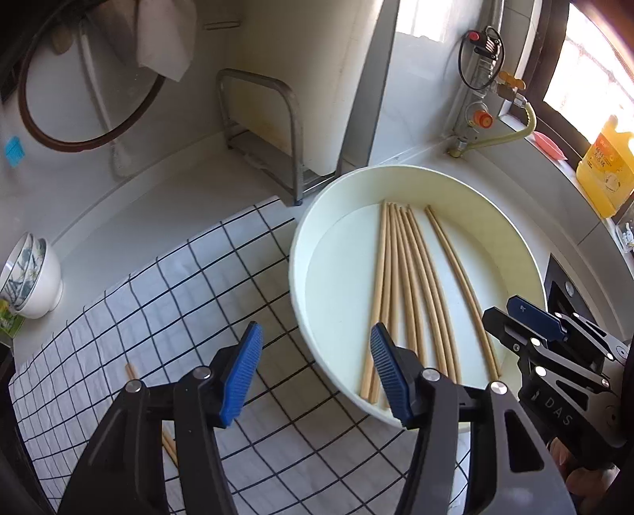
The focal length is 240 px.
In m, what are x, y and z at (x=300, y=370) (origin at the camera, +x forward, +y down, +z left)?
(0.219, 0.101, 0.015)

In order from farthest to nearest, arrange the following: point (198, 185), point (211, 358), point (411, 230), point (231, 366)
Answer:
point (198, 185)
point (411, 230)
point (211, 358)
point (231, 366)

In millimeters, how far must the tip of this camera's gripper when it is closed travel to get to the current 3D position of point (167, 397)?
85

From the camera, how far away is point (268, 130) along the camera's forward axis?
28.3 cm

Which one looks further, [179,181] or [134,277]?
[179,181]

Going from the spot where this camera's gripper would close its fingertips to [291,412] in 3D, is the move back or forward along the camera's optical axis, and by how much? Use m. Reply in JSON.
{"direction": "forward", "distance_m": 0.067}

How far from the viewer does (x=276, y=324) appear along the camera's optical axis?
241 mm

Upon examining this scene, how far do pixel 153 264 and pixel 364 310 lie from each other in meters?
0.244

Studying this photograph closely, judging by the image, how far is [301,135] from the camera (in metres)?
0.236

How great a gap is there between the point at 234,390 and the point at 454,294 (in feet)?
0.817

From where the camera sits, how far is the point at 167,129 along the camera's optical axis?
297 millimetres

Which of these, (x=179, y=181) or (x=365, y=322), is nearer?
(x=365, y=322)

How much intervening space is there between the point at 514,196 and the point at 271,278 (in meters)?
0.518

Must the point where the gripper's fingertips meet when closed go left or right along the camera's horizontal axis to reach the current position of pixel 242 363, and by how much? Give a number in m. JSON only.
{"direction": "left", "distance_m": 0.029}

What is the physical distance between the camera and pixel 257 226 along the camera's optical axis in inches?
10.87

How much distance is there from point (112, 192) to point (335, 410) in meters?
0.459

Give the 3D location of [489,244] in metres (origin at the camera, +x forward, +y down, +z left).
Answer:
(0.270, -0.029, -0.237)

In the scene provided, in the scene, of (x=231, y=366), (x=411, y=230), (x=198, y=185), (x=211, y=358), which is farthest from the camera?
(x=198, y=185)

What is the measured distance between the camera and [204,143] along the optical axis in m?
0.365

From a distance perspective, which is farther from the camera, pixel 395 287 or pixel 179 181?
pixel 179 181

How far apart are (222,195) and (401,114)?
284 mm

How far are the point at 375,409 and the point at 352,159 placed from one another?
303mm

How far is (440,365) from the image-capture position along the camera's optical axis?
198mm

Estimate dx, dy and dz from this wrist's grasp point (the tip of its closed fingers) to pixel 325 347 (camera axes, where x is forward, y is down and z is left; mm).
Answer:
(79, 39, -9)

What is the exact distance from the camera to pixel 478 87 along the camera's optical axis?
10.37 inches

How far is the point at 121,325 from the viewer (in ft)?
0.725

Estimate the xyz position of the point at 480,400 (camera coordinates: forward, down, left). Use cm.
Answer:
(6.2, 4.8, -5.8)
